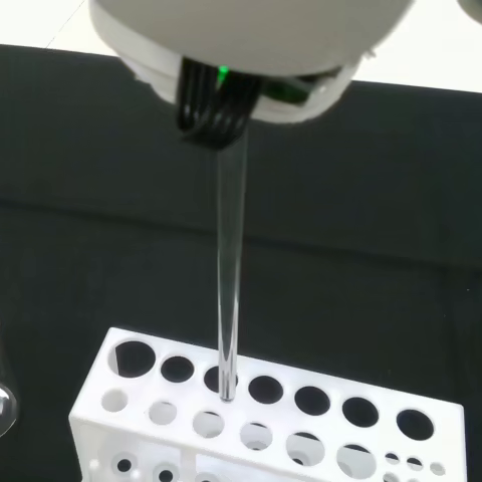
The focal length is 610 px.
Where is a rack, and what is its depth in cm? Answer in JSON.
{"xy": [265, 427], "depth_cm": 37.6}
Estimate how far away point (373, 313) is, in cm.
53.8
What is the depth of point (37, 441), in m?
0.452
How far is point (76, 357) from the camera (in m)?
0.505
